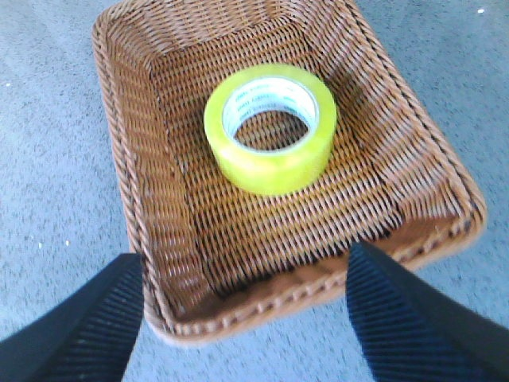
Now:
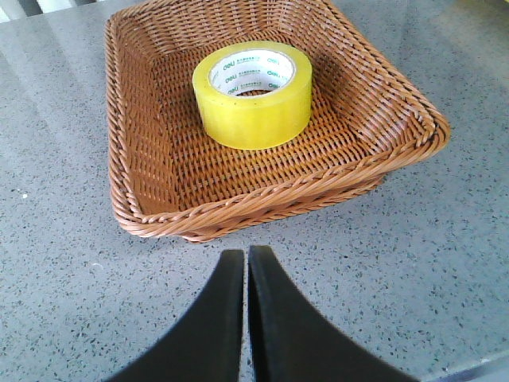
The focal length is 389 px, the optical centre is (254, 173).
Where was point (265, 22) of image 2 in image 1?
[273, 7]
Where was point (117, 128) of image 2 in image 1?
[131, 199]
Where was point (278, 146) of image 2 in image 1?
[299, 190]
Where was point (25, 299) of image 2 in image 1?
hidden
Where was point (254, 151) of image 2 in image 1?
[273, 196]
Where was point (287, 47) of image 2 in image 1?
[307, 75]
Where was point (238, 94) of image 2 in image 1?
[251, 119]
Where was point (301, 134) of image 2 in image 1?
[322, 173]
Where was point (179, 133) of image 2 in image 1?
[191, 169]
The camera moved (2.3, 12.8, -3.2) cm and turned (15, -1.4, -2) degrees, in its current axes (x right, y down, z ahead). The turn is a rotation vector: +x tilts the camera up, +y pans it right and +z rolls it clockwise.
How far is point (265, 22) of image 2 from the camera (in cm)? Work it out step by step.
Same point in image 1: (273, 7)
Lens distortion: small
With the camera's turn undone = (273, 7) rotated by (-15, 1.4, 2) degrees = (285, 118)
Disparity in y = 118 - 22 = 96 px
Pixels from centre = 118 - 173 = -55 px
Depth = (focal length · move down - pixels from centre · move ahead) / disparity = (389 · 12.8 - (-55) · (-3.2)) / 96 = (4979.2 - 176) / 96 = 4803.2 / 96 = 50.0 cm
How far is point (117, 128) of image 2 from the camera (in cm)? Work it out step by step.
Same point in image 1: (131, 199)
Lens distortion: small
With the camera's turn undone = (131, 199) rotated by (-15, 1.4, 2) degrees = (133, 300)
Disparity in y = 300 - 128 = 172 px
Pixels from centre = 300 - 173 = 127 px
Depth = (focal length · move down - pixels from centre · move ahead) / disparity = (389 · 12.8 - 127 · (-3.2)) / 172 = (4979.2 - (-406.4)) / 172 = 5385.6 / 172 = 31.3 cm
